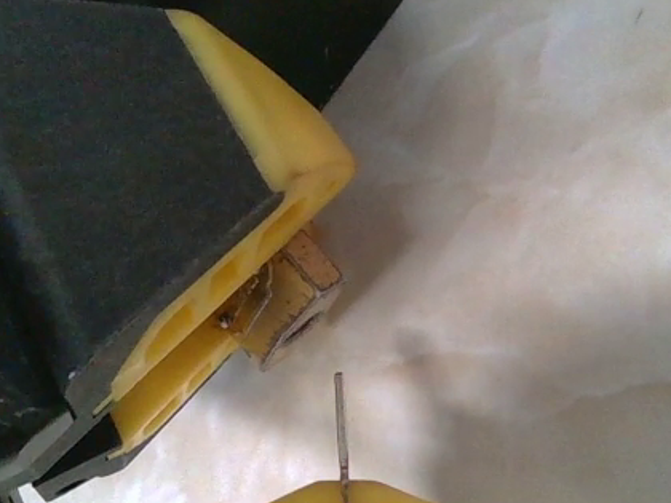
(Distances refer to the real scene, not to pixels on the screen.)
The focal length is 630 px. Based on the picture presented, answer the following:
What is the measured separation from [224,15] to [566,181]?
87mm

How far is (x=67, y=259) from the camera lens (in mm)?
73

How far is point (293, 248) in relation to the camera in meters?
0.109

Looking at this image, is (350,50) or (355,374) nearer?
(355,374)

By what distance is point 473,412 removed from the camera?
0.351 ft

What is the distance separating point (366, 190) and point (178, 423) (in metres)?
0.096

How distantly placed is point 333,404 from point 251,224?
6.4cm

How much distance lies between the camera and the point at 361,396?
12.9 cm

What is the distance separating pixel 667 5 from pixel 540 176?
0.032m

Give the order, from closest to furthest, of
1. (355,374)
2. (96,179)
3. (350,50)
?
(96,179), (355,374), (350,50)

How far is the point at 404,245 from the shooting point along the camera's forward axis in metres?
0.130

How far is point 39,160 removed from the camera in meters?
0.078

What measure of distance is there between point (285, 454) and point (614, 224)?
89 mm

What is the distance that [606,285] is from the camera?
0.308 ft

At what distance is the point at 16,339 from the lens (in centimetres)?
7.4

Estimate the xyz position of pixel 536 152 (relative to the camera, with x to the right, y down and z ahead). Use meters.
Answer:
(0.035, -0.017, 0.110)

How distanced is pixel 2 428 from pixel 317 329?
0.085 metres

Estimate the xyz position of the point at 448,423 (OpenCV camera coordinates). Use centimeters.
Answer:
(2.0, 3.1, 11.0)

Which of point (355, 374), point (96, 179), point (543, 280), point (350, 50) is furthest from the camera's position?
point (350, 50)

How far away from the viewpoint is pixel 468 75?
128mm

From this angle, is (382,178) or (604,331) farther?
(382,178)

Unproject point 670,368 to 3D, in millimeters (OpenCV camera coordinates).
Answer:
(45, 16, 84)

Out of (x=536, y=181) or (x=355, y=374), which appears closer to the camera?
(x=536, y=181)
